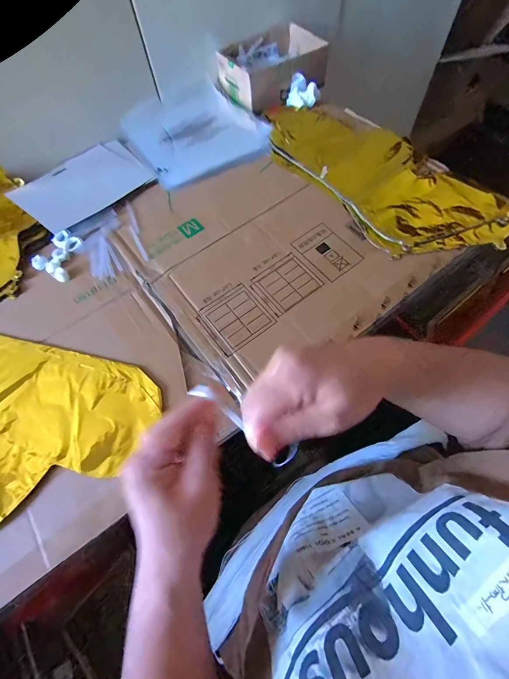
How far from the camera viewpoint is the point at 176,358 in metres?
0.402

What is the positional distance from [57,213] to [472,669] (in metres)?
0.667

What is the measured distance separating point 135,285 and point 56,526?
0.303m

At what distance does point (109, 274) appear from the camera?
0.466 metres

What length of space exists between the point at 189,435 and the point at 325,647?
15.1 cm

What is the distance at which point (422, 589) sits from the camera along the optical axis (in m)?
0.196

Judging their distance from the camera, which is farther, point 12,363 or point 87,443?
point 12,363

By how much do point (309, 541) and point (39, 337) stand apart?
1.347 ft

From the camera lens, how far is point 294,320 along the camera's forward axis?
1.377 feet

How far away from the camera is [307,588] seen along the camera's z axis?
0.806 ft

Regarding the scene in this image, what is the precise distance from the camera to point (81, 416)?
37.2 centimetres

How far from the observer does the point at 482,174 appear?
1.606ft

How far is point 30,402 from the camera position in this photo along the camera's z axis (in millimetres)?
377

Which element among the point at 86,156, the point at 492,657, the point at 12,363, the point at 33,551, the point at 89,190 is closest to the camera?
the point at 492,657

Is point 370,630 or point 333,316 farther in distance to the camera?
point 333,316

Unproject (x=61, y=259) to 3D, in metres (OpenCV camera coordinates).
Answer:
(-0.296, -0.122, 0.481)

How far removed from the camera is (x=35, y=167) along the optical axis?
629 mm

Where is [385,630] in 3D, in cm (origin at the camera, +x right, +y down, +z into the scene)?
(7.9, 17.5, 18.9)

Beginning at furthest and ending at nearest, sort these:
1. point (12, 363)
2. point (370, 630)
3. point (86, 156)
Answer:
1. point (86, 156)
2. point (12, 363)
3. point (370, 630)

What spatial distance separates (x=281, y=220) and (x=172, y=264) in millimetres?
184

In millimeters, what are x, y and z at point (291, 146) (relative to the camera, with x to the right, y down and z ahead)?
(66, -346, 564)

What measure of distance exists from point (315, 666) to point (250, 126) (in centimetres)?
73.1

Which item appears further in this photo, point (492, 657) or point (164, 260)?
point (164, 260)
